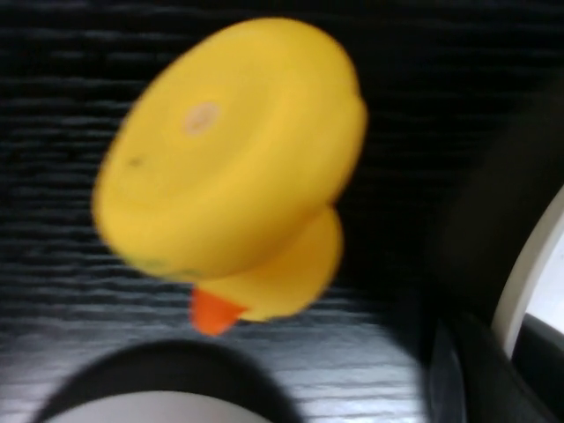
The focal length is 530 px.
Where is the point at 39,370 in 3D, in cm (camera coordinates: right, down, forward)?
(-6.1, 3.9, 13.6)

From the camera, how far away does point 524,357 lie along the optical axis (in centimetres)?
9.8

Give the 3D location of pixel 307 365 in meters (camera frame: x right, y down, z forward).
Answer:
(0.008, 0.038, 0.137)

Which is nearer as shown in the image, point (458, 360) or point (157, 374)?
point (458, 360)

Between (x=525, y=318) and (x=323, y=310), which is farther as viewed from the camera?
(x=323, y=310)

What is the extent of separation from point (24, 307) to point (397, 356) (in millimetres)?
93

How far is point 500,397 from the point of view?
79mm

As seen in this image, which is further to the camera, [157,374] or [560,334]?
[157,374]

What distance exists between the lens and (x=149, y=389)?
136mm

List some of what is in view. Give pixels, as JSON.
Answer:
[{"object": "yellow rubber duck", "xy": [228, 168]}]

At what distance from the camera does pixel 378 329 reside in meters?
0.13

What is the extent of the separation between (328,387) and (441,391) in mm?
39

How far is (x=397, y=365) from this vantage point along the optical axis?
137 millimetres

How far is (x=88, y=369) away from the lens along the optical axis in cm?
13.5

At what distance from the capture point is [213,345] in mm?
134

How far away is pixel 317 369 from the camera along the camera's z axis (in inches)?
5.40

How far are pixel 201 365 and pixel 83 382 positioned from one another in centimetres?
3.0
